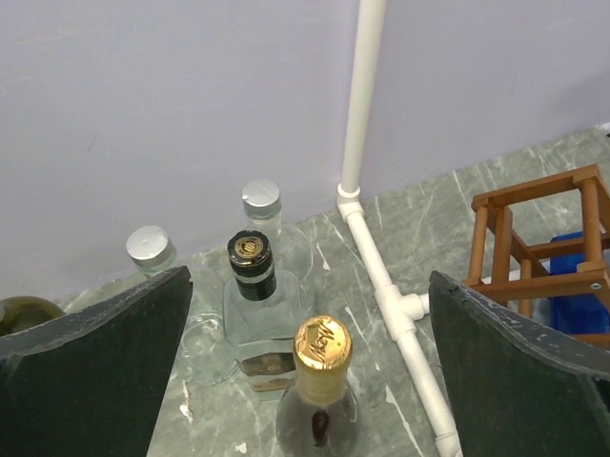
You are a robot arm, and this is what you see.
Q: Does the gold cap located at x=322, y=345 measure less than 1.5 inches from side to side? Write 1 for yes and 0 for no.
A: 1
